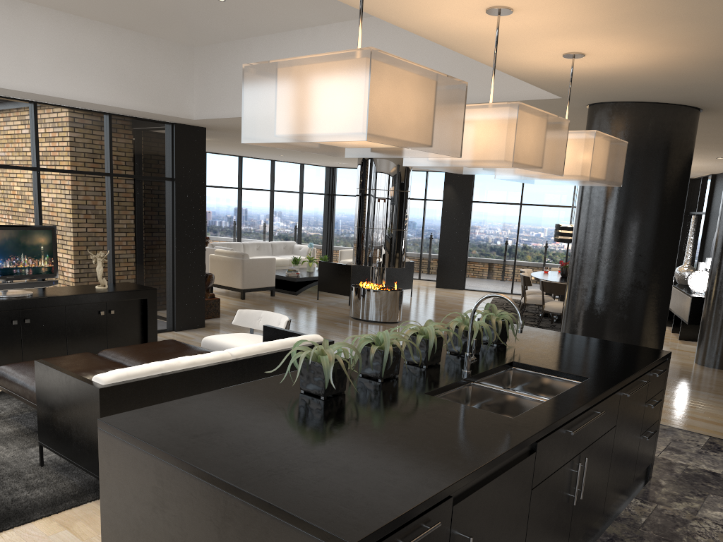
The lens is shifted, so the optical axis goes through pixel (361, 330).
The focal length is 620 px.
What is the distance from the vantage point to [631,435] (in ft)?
11.3

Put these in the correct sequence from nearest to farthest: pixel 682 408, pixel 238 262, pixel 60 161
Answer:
pixel 682 408 < pixel 60 161 < pixel 238 262

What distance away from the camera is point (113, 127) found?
24.5 ft

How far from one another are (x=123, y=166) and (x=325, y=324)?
3.61 metres

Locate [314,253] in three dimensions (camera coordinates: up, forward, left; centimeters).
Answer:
(185, 1496, 113)

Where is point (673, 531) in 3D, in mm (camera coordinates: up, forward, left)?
(-1088, 3370, -1690)

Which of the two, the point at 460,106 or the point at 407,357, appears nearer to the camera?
the point at 460,106

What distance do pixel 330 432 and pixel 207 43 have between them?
6.41 m

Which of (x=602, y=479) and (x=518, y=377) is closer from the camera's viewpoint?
(x=602, y=479)

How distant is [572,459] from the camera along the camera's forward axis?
8.85ft

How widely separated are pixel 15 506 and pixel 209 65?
547 centimetres

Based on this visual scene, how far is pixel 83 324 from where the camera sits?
6.84 meters

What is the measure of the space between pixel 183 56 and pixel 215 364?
15.6 ft

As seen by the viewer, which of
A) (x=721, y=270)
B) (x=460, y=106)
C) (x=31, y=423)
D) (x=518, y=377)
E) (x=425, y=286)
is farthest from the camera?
(x=425, y=286)

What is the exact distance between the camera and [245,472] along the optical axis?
6.04 feet

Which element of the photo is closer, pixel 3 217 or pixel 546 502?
pixel 546 502

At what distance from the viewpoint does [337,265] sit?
11.5 m

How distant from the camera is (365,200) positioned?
9687 millimetres

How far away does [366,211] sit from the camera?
31.8 ft

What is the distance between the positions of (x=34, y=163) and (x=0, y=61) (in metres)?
1.21

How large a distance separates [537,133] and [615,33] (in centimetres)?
84

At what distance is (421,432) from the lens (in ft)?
7.39

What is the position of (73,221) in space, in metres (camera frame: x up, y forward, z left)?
(1.27, 7.27, 3.36)
